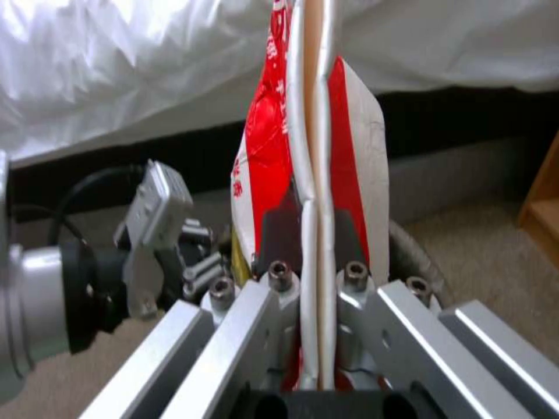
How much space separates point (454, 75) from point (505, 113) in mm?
187

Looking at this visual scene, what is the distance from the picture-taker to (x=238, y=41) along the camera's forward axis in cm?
38.9

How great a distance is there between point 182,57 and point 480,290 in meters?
0.68

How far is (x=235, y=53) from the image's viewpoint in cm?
39.4

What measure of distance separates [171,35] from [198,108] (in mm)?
80

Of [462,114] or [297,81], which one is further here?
[462,114]

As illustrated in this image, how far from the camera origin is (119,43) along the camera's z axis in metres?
0.36

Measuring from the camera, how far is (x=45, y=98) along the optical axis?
0.38 m

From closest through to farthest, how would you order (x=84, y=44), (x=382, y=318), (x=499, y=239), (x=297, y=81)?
(x=382, y=318) < (x=297, y=81) < (x=84, y=44) < (x=499, y=239)

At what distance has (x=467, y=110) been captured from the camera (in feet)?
1.98

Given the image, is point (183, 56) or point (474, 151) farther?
point (474, 151)

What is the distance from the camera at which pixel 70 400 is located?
21.53 inches

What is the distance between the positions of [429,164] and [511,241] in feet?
0.85

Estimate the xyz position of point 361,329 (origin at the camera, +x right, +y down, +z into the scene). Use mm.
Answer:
(26, 30, 92)

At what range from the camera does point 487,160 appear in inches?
26.99

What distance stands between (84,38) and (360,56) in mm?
407

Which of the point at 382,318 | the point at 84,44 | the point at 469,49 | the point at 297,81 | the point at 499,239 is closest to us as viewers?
the point at 382,318

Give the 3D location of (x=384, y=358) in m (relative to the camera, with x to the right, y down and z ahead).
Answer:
(0.030, 0.033, 0.083)

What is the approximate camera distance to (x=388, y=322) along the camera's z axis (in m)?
0.08

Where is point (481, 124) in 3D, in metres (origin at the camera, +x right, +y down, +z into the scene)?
(0.444, -0.137, 0.627)

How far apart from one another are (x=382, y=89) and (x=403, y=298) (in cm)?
50.9

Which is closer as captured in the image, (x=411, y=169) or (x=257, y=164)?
(x=257, y=164)

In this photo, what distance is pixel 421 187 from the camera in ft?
2.23
